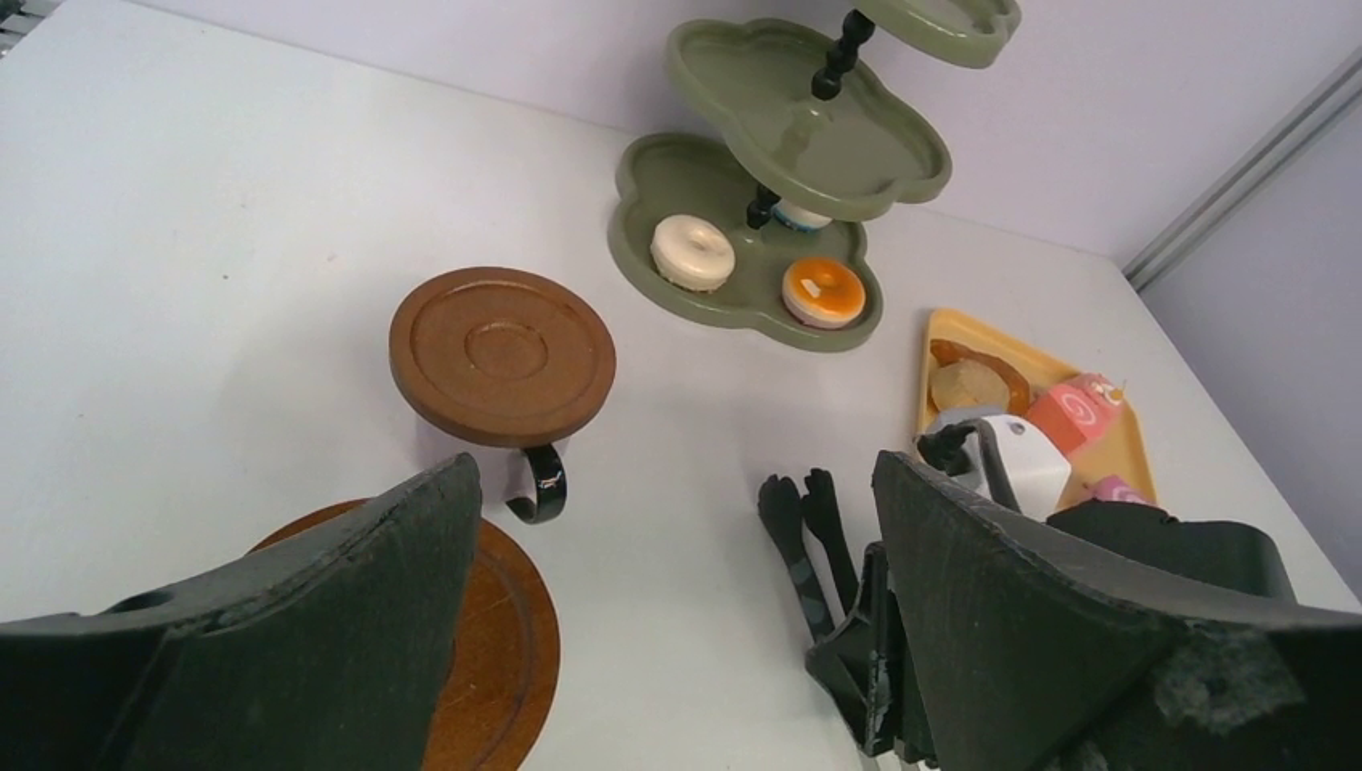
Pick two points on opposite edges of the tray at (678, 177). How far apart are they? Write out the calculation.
Real span ≈ 26.1 cm
Edges: (617, 182), (872, 330)
Apparent span = √((872 - 617)² + (330 - 182)²) = 295 px
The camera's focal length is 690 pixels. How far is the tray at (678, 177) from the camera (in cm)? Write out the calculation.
Distance from the camera = focal length × real span / apparent span = 690 × 26.1 / 295 = 61.0 cm
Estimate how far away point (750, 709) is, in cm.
36.8
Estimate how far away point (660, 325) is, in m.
0.53
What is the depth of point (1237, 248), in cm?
79.5
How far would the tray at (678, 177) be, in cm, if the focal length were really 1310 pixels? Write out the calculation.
Distance from the camera = focal length × real span / apparent span = 1310 × 26.1 / 295 = 115.9 cm
